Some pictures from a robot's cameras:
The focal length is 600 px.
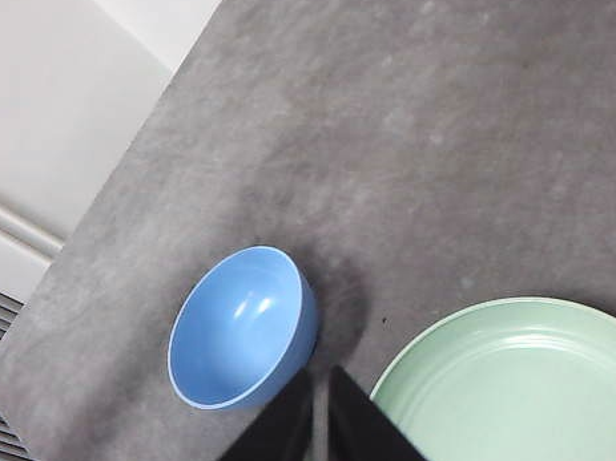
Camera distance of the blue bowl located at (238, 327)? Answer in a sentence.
That's 51.8 centimeters.
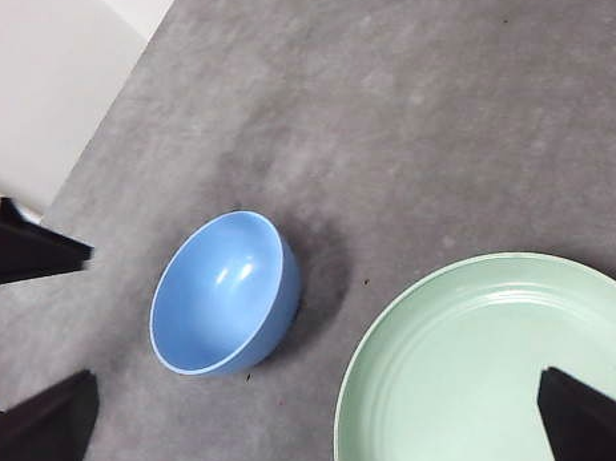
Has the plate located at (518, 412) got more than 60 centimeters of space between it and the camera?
No.
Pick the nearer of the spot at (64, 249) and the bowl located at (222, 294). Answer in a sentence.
The spot at (64, 249) is nearer.
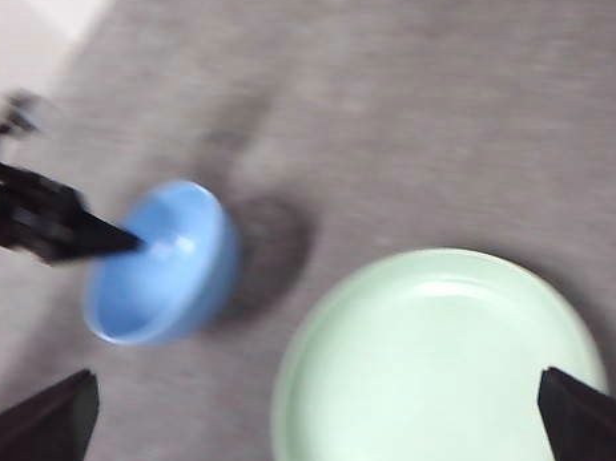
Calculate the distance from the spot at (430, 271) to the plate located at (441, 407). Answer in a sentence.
They're about 8.7 centimeters apart.
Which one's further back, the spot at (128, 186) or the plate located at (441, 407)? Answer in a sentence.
The spot at (128, 186) is further away.
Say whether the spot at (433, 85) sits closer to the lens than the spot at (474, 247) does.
No.
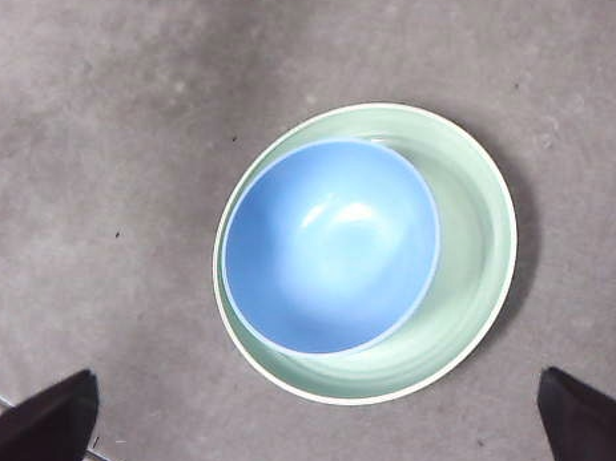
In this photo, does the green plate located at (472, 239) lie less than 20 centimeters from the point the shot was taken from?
No.
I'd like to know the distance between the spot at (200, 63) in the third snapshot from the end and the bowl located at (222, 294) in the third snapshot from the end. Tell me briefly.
Best guess: 36.2 centimeters.
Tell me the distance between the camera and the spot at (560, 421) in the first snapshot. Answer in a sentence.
The spot at (560, 421) in the first snapshot sits about 33.4 centimeters away.
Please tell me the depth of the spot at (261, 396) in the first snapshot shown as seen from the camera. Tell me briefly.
Approximately 43.3 centimeters.
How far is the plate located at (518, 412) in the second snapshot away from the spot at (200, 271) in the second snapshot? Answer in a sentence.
My estimate is 28.5 centimeters.
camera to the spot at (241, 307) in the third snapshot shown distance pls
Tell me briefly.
About 48.7 centimeters.
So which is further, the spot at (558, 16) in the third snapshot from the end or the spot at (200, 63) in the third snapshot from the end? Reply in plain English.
the spot at (200, 63) in the third snapshot from the end
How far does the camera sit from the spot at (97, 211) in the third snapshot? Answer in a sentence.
Its depth is about 65.0 centimeters.
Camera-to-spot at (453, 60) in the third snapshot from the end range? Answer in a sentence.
It's roughly 49.7 centimeters from the lens.
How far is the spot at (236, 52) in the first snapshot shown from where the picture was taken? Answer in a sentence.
The depth is 81.4 centimeters.
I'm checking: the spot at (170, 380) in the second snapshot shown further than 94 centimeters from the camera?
No.
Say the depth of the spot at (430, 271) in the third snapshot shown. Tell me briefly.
Roughly 39.8 centimeters.
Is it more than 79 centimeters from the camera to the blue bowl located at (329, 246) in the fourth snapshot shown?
No.
